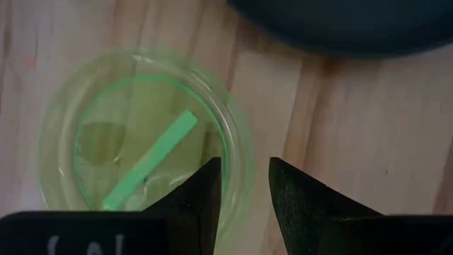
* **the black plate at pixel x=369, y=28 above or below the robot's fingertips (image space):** above
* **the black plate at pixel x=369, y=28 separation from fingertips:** 4.1 inches
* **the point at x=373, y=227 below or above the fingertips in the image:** below
